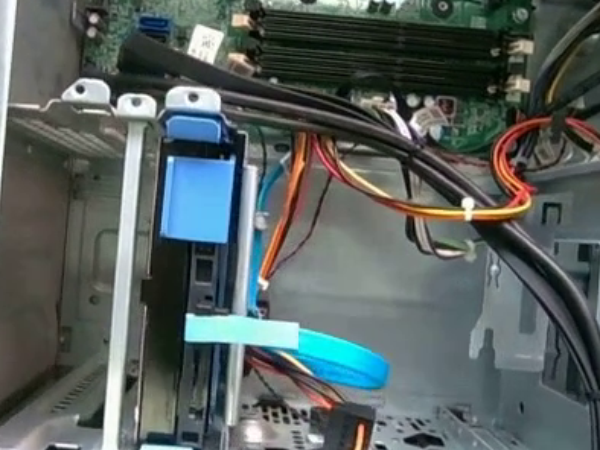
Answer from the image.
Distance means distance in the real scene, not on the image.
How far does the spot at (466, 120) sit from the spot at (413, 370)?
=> 14.7 centimetres
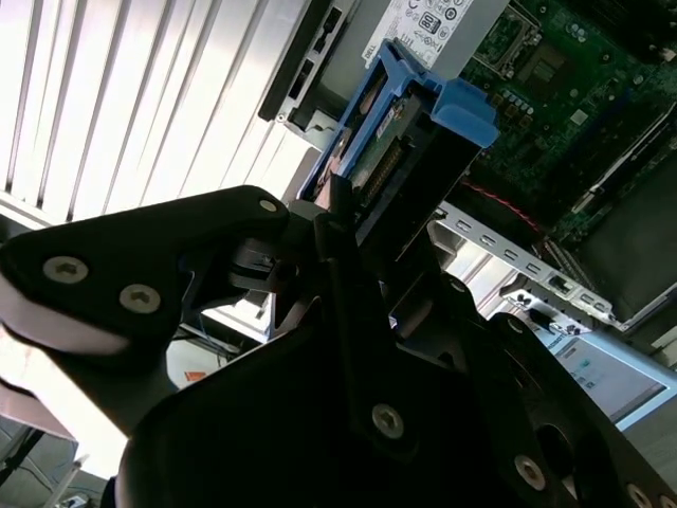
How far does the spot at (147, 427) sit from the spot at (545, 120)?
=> 44.7 centimetres
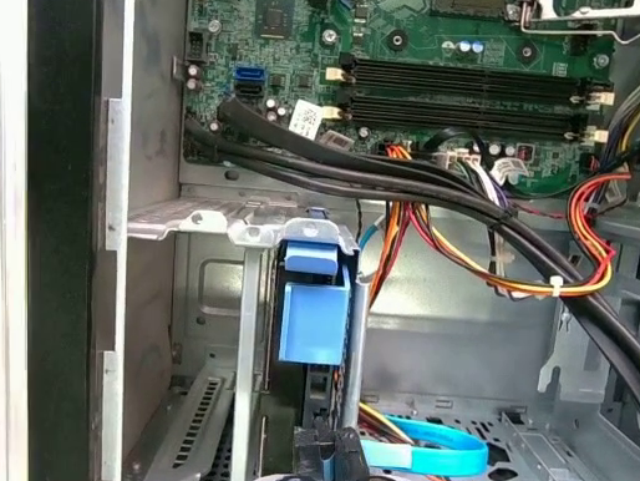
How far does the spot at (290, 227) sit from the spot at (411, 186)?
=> 9.1 centimetres
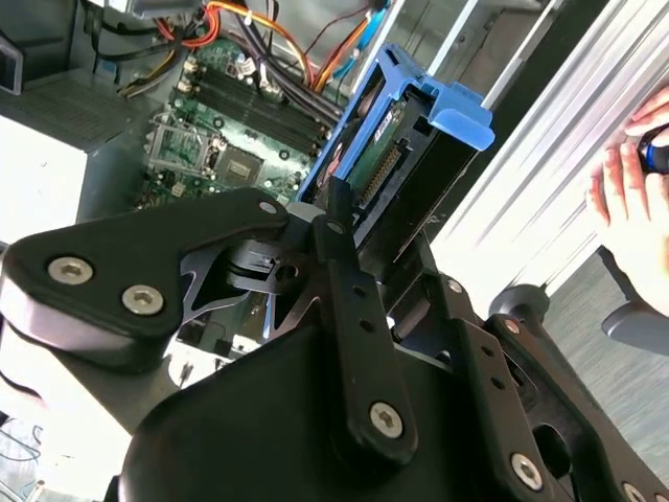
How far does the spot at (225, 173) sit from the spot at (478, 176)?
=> 28.1 centimetres
